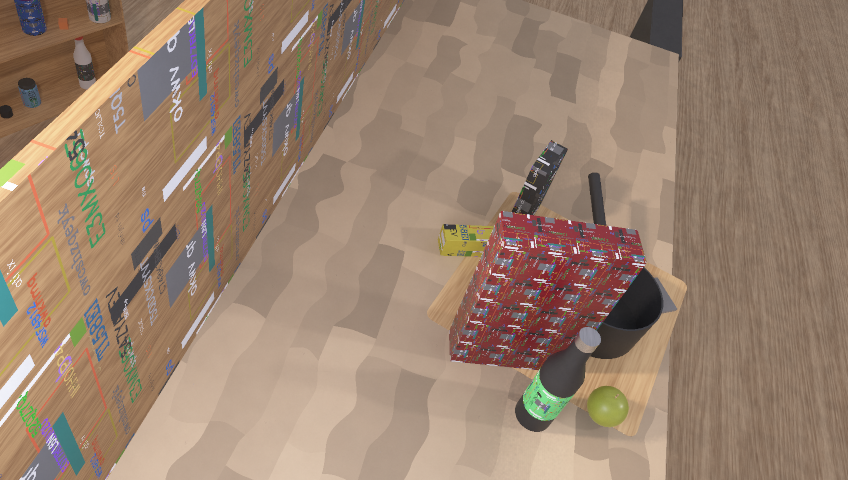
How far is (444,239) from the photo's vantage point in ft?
3.958

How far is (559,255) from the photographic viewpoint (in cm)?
88.4

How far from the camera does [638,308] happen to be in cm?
121.4

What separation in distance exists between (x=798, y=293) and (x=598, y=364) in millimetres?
2012

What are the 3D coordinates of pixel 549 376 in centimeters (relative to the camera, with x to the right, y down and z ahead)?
(17.6, 19.1, 94.4)

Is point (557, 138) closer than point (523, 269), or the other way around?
point (523, 269)

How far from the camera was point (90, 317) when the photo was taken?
26.52 inches

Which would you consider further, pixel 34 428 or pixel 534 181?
pixel 534 181

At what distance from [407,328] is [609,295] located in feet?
1.112

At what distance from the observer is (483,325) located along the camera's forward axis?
1011 millimetres

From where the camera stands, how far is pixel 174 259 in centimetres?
83.7

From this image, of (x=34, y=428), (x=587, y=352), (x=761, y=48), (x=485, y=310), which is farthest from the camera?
(x=761, y=48)

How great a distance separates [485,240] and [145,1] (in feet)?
8.451

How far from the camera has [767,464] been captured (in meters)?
2.196

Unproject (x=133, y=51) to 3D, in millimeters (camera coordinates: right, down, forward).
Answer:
(-264, -172, 613)

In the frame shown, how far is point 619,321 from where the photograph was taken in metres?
1.213

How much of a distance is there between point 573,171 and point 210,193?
843 mm
